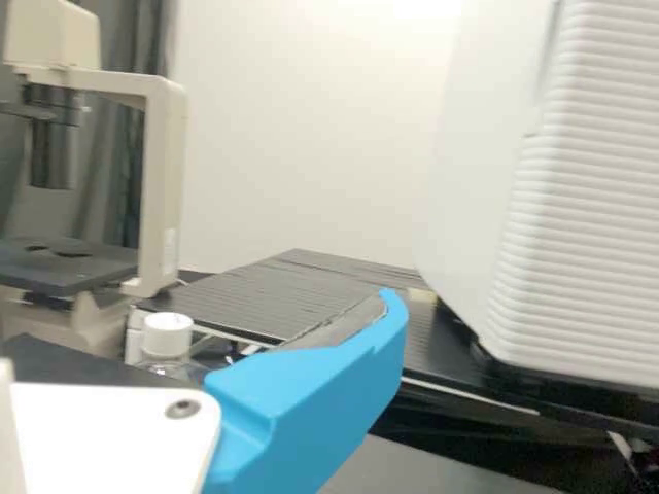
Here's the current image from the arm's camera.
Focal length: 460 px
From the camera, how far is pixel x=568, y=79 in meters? Relative to the camera, pixel x=568, y=79 sits at a depth of 0.30 m.
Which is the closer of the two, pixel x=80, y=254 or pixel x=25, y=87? Of pixel x=80, y=254 and pixel x=25, y=87, the shallower in depth is pixel x=25, y=87.
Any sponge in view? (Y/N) N
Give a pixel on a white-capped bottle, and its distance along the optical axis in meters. x=166, y=337, 0.40 m
